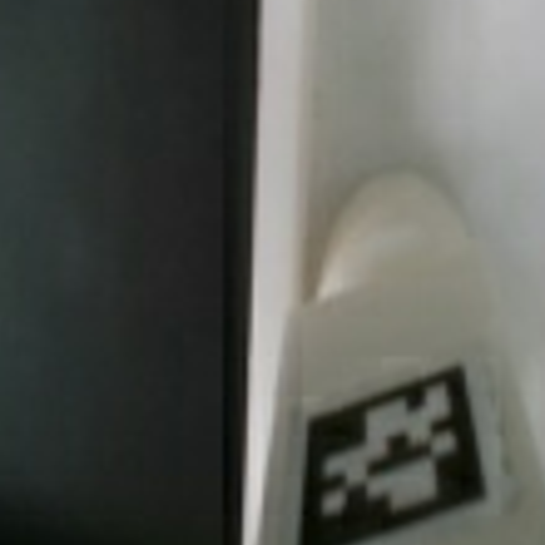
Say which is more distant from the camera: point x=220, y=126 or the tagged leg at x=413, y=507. point x=220, y=126
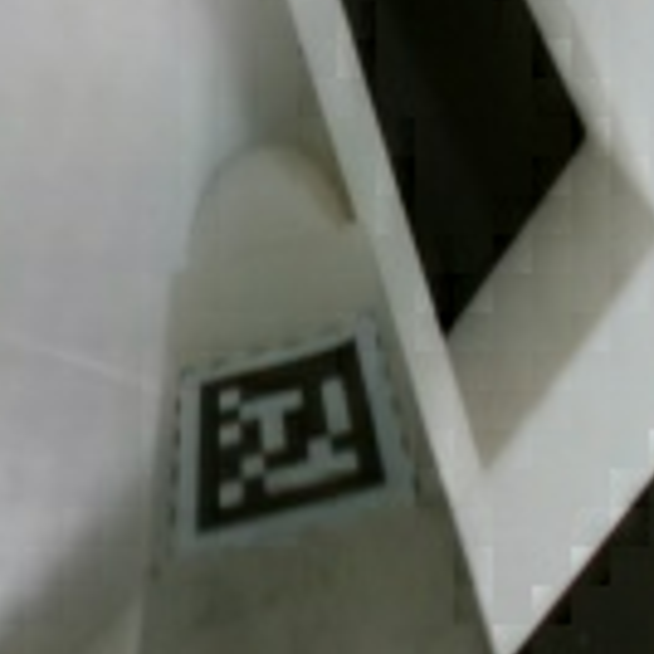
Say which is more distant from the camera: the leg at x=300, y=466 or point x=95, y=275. point x=95, y=275
